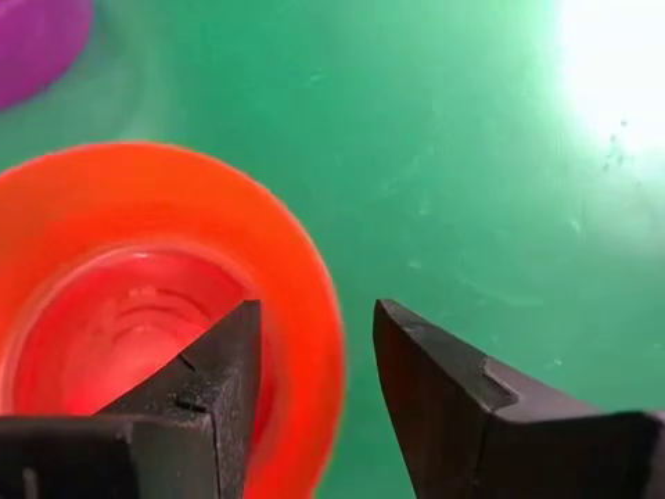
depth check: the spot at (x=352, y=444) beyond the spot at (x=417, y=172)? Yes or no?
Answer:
no
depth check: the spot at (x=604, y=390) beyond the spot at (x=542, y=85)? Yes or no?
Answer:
no
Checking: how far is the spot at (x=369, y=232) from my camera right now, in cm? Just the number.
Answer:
16.6
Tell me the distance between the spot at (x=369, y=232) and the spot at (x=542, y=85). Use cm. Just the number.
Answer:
10.3
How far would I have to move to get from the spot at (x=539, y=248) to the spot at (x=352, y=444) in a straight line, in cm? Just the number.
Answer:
9.6
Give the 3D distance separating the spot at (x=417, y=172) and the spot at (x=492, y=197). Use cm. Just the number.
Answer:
2.9
